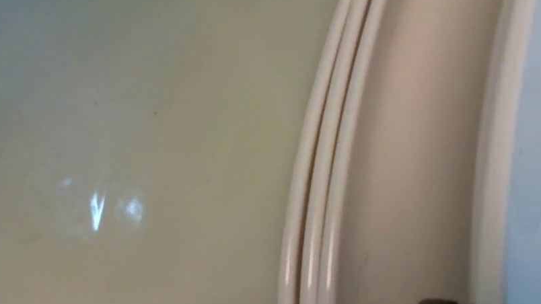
how much farther the spot at (274, 32) is than the spot at (2, 2): 3 cm.
sensor-to-spot at (154, 196) distance: 16 cm.
the spot at (31, 97) distance from viewpoint: 14 cm.
viewer distance to the spot at (68, 216): 15 cm.
range to the spot at (226, 124): 17 cm.
the spot at (182, 259) camera distance: 16 cm.
